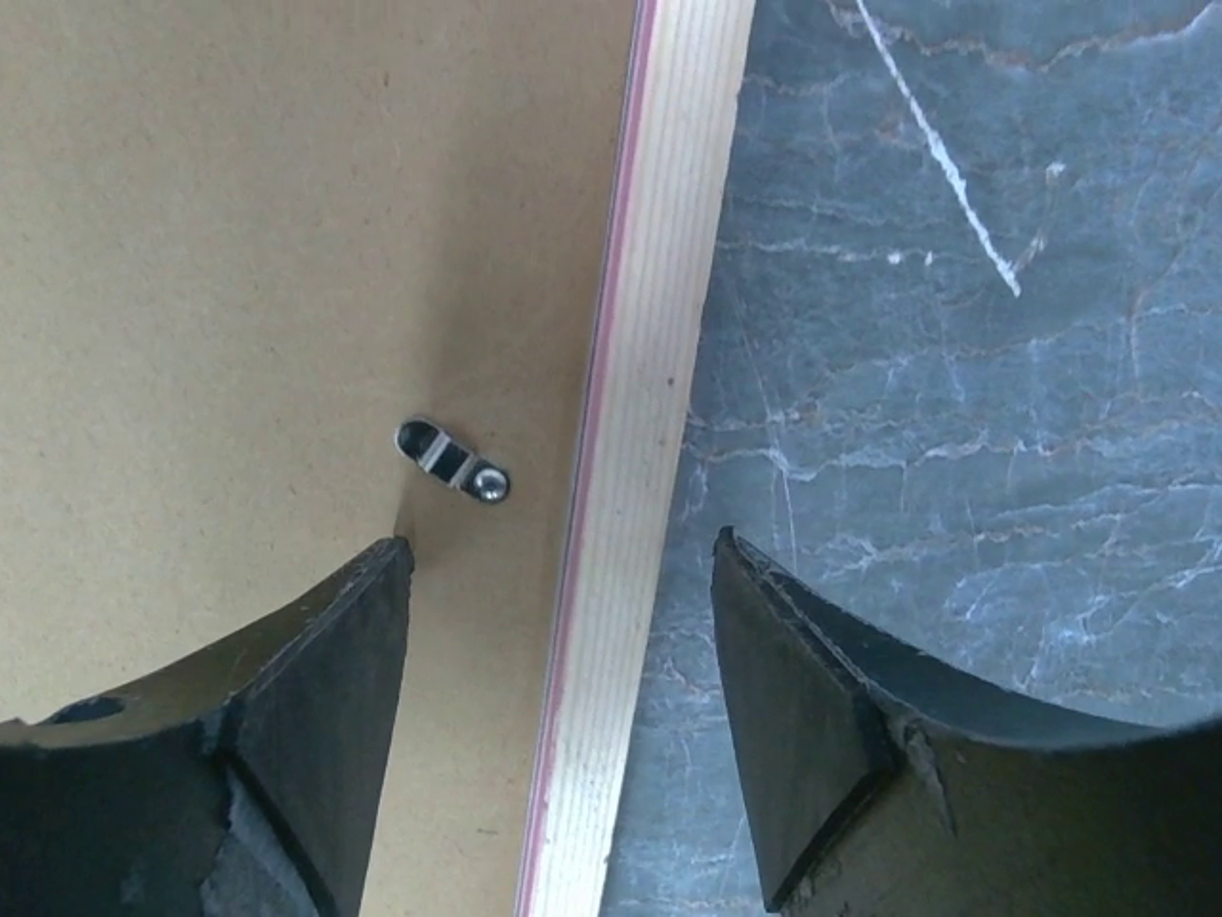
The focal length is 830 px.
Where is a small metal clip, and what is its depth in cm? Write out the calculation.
Pixel: (428, 447)
Endpoints: (399, 428), (505, 497)
Span in the image = √((505 - 399)² + (497 - 428)²) = 126 px
Physical span ≈ 2.4 cm
Depth = focal length · physical span / span in the image = 830 · 2.4 / 126 = 15.8 cm
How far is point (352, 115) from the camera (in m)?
0.14
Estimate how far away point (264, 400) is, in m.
0.15
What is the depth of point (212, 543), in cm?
15.7
